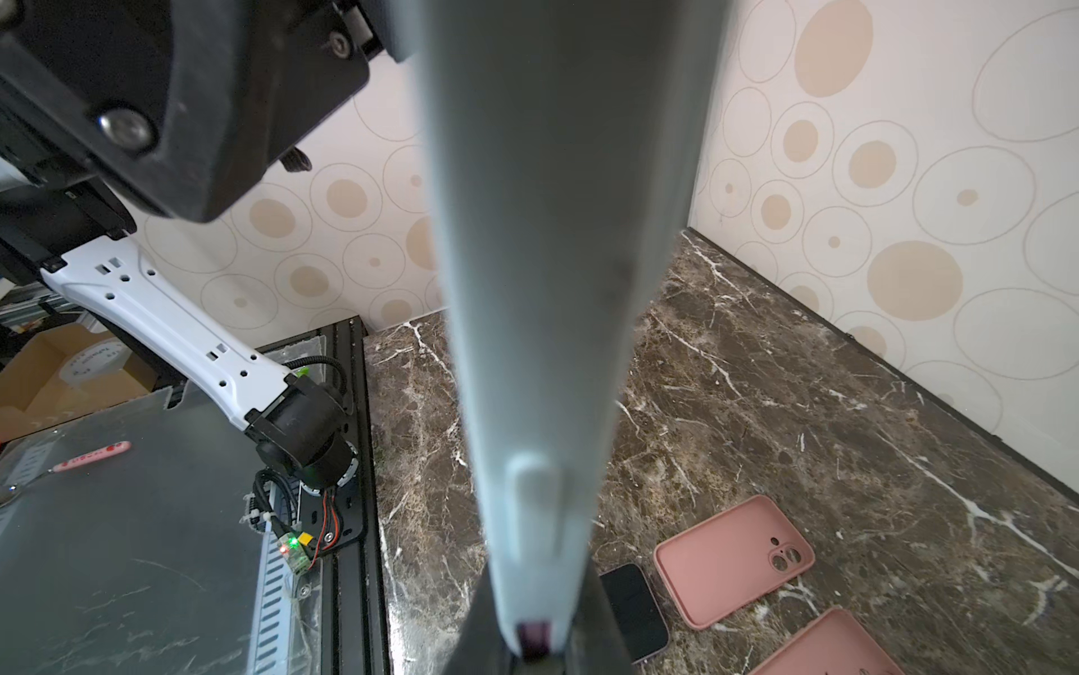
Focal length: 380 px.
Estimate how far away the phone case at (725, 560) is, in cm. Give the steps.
True size ≈ 15.1 cm
Edge pixels: (670, 592), (792, 524)
Size in pixels = sqrt((792 - 670)^2 + (592 - 524)^2) = 140 px
Distance from the camera = focal length * true size / size in pixels = 380 * 15.1 / 140 = 41.0 cm
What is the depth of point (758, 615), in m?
0.356
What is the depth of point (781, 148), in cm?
62.9
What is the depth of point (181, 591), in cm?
41.2
